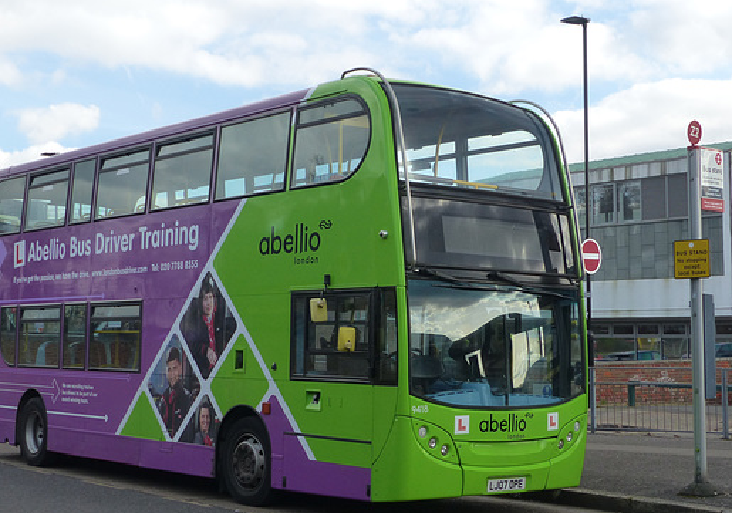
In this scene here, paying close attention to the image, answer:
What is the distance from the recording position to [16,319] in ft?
52.2

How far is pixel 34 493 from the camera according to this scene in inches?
490

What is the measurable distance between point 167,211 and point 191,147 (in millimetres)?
831

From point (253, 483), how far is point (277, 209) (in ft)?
9.41

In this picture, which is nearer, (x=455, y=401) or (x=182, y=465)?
(x=455, y=401)

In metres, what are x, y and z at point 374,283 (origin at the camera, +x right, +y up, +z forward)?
(0.08, -0.25, 9.96)

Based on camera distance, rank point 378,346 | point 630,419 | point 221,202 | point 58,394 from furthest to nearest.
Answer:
point 630,419
point 58,394
point 221,202
point 378,346

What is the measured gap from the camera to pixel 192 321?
12.5m

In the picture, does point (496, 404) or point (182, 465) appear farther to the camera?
point (182, 465)

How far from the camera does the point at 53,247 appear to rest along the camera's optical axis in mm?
15171

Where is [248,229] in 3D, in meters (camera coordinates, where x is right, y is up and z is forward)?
(-1.28, 0.29, 11.71)

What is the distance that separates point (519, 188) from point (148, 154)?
507 cm

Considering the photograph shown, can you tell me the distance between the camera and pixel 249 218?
461 inches

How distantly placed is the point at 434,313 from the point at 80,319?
6428 mm

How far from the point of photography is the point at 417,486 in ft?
31.6

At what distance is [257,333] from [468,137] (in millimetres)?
3014

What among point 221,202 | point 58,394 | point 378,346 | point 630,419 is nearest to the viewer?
point 378,346

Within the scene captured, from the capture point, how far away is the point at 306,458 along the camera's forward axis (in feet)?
34.9

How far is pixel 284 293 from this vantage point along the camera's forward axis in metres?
11.1

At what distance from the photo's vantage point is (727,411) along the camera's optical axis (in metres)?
18.2

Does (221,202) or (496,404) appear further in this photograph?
(221,202)

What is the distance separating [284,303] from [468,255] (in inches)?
80.2

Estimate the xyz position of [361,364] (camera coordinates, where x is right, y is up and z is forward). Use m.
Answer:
(-0.04, -1.01, 10.10)
